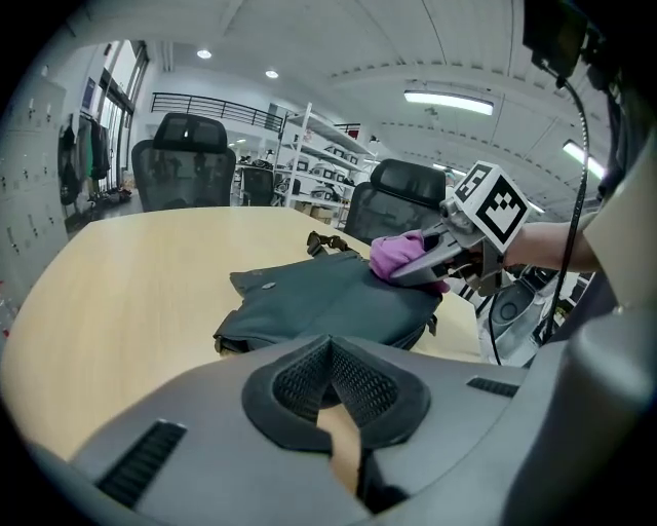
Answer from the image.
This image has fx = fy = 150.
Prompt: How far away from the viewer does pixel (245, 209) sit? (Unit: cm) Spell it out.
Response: Sixty-eight centimetres

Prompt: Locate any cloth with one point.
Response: (406, 253)

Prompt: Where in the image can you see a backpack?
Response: (329, 297)

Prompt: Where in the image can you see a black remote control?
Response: Black remote control not visible

